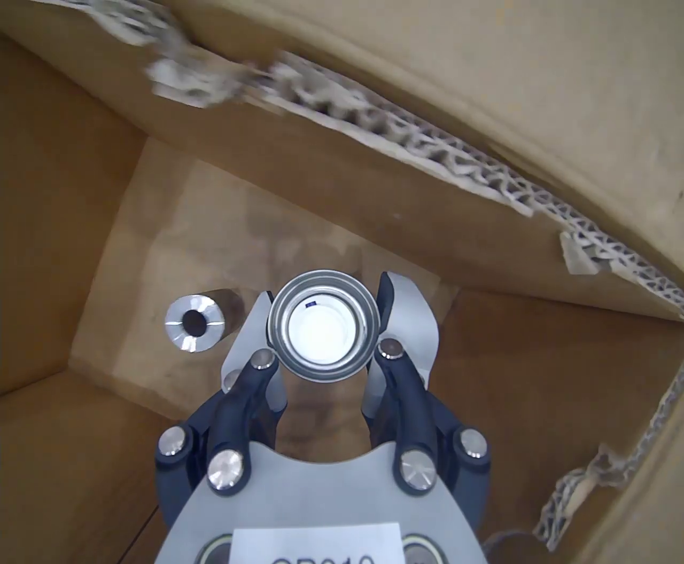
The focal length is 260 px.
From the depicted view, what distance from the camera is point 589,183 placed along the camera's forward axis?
0.184 feet

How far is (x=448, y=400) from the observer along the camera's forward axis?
174mm

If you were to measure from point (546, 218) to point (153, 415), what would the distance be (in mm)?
303

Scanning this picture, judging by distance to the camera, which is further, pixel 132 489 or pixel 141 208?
pixel 141 208

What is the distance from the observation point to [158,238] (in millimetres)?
216

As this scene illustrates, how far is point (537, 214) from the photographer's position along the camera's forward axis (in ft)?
0.214

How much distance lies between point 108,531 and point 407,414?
0.648ft

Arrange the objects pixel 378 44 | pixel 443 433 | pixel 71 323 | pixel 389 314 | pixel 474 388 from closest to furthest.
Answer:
pixel 378 44
pixel 443 433
pixel 389 314
pixel 474 388
pixel 71 323

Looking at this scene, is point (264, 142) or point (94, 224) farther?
point (94, 224)

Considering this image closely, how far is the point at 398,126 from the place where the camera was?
2.35 inches

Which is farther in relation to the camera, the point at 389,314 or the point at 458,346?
the point at 458,346

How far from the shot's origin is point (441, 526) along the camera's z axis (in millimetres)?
50

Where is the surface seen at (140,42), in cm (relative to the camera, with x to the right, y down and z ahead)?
(-5.1, -6.3, 6.2)

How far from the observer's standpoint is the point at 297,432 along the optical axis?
232 millimetres

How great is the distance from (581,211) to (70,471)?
0.287 meters

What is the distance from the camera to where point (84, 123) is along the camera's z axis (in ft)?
0.494

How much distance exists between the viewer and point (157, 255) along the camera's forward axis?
21.7 centimetres

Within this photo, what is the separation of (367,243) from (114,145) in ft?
0.668

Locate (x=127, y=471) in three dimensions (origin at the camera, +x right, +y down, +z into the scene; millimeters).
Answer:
(-146, 134, 173)

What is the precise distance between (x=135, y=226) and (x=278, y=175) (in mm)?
151

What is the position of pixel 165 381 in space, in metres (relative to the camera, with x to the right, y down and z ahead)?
(-0.150, 0.090, 0.227)

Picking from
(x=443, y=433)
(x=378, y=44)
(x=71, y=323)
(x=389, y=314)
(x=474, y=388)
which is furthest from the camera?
(x=71, y=323)
